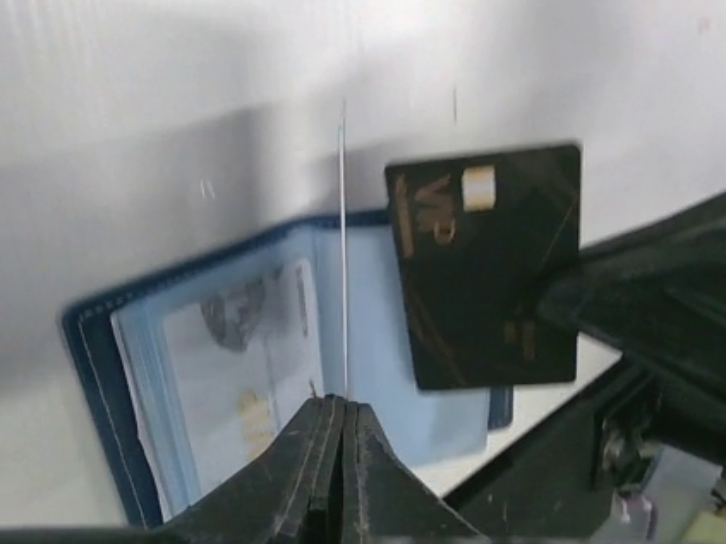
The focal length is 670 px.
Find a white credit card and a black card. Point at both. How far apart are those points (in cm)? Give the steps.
White credit card: at (244, 350), depth ≈ 21.0 cm
Black card: at (484, 225), depth ≈ 19.6 cm
Gap across the image ≈ 8.1 cm
Depth gap = 21.0 - 19.6 = 1.4 cm
Distance = √(gap across the image² + depth gap²) = √(8.1² + 1.4²) = 8.2 cm
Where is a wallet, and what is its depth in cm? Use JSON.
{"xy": [198, 356], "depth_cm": 20.0}
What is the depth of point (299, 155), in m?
0.213
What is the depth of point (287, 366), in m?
0.224
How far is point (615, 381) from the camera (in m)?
0.457
